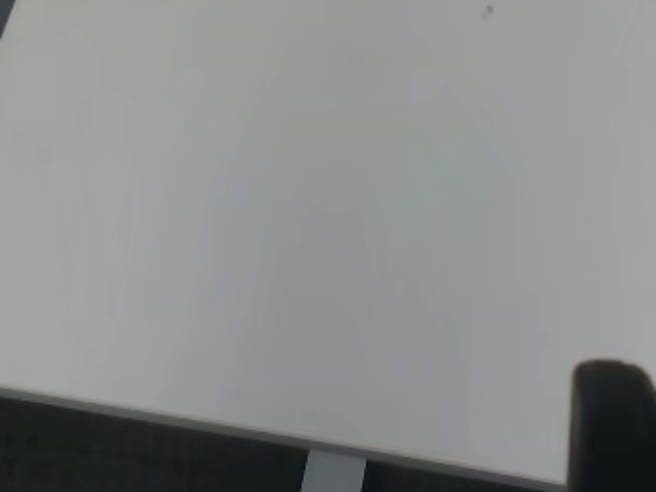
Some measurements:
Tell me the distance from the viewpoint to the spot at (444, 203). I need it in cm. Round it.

Around 52 centimetres

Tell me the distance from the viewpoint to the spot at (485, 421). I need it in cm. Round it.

Around 48 centimetres

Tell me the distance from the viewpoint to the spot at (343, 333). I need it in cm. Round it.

Around 50 centimetres

